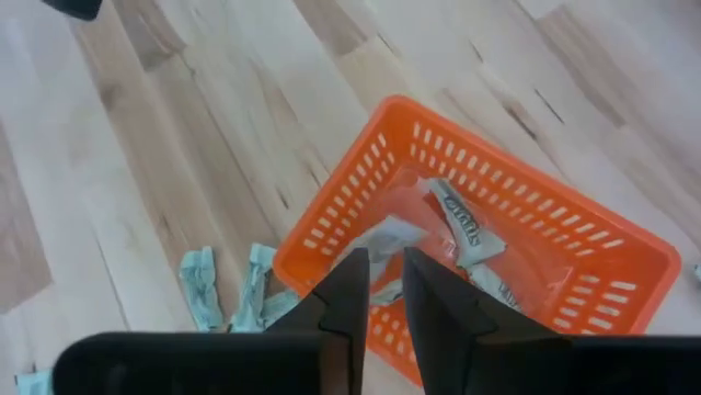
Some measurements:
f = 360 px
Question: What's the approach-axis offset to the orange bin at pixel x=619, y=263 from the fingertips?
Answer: Approx. 0.054 m.

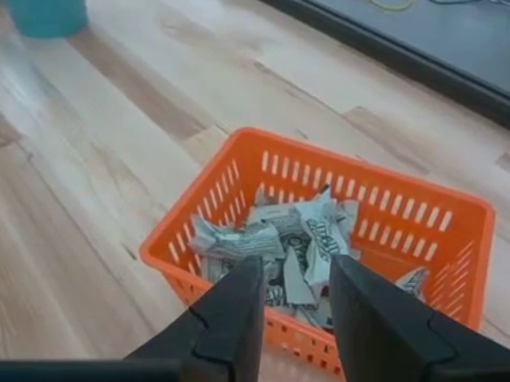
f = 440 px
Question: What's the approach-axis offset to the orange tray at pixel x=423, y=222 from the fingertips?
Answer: Approx. 0.138 m.

